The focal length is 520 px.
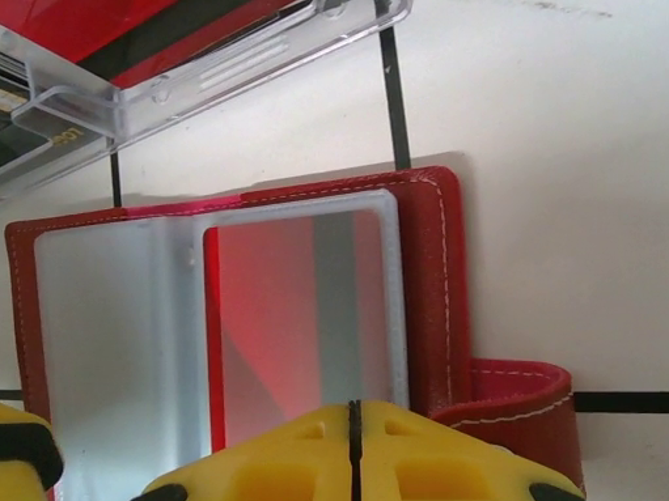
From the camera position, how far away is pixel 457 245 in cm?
11.0

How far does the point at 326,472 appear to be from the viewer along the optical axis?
0.067 metres

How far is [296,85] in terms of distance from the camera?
0.440 ft

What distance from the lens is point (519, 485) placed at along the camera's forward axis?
2.46 inches

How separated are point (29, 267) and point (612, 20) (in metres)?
0.183

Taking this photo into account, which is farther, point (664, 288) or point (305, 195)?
point (305, 195)

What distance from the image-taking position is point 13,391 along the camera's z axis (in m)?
0.197

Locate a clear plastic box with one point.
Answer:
(189, 66)

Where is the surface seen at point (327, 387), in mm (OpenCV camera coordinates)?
(-1, 31, 119)

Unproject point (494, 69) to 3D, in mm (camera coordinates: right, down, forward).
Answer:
(34, -39, 109)

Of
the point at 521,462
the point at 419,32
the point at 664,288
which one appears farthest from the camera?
the point at 419,32

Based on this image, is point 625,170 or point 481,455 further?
point 625,170

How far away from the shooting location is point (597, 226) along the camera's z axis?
9.9cm

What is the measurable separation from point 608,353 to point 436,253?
38 mm

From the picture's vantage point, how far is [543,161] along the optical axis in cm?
10.4

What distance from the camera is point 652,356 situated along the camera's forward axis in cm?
9.4

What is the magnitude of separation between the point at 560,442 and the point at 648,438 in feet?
0.064

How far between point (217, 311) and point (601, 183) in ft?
0.309
